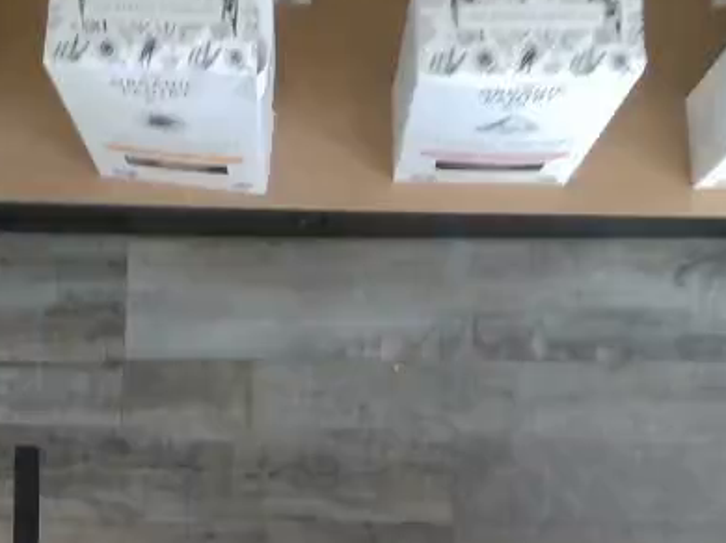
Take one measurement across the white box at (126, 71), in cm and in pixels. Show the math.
Physical size ≈ 12.8 cm
Edges: (45, 65), (273, 84)
Size in pixels = √((273 − 45)² + (84 − 65)²) = 229 px
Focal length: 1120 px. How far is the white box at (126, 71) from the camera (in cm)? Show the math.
Distance from the camera = focal length × physical size ÷ size in pixels = 1120 × 12.8 ÷ 229 = 62.6 cm
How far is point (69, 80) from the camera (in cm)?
64.1
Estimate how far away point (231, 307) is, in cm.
85.3
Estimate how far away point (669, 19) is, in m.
0.804
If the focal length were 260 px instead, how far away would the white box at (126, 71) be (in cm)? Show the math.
Distance from the camera = focal length × physical size ÷ size in pixels = 260 × 12.8 ÷ 229 = 14.5 cm
